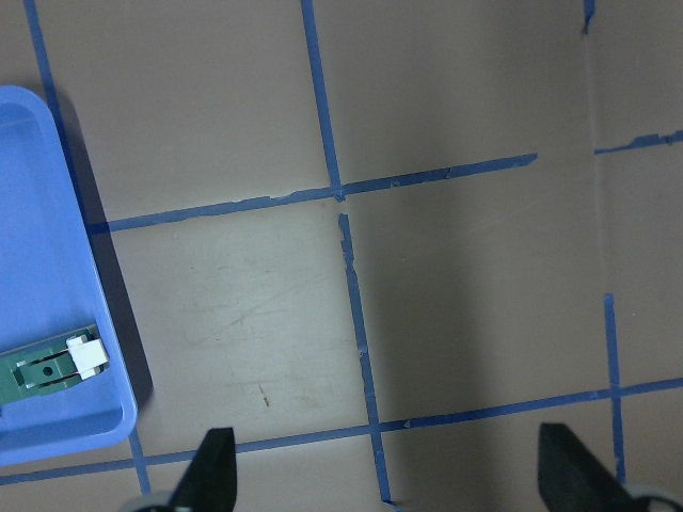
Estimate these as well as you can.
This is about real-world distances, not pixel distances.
The spot at [346, 324] and the spot at [600, 161] are 280 mm apart.
Relative to the camera, the spot at [343, 154] sits at a depth of 452 mm.
Looking through the camera, the spot at [322, 257] is about 468 mm away.
The segment joining the spot at [322, 257] and the spot at [403, 267] has a length of 77 mm.
A straight line from the spot at [512, 349] to the spot at [343, 154] would be 250 mm long.
